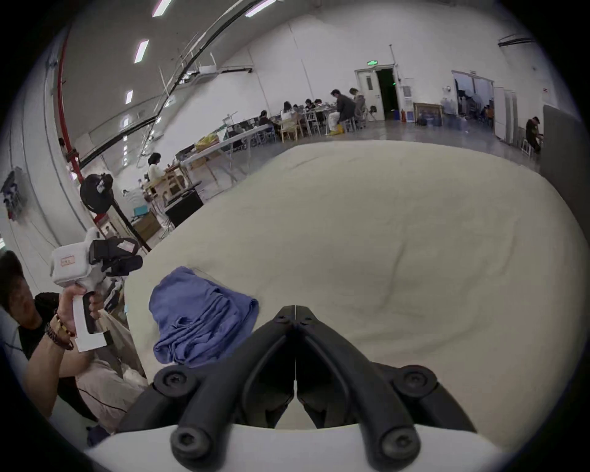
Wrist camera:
the surface at (346, 247) depth value: 0.345 metres
the surface at (216, 287) observed depth: 0.309 metres
farther from viewpoint the surface at (300, 121) vs the surface at (413, 355): The surface at (300, 121)
the surface at (307, 92) depth (from camera): 5.603 metres
range the surface at (300, 121) to the surface at (224, 261): 5.698 metres
the surface at (224, 261) depth (from camera): 0.424 metres
the surface at (359, 128) depth (from camera): 4.344 metres
